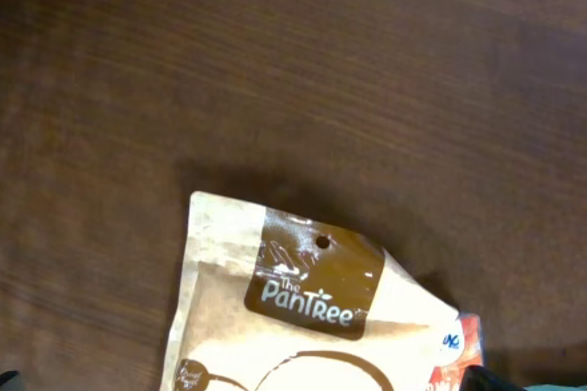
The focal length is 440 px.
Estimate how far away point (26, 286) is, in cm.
27.4
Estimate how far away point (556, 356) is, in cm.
26.7
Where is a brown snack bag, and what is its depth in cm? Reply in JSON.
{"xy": [308, 324], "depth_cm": 24.6}
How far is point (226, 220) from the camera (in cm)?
25.6
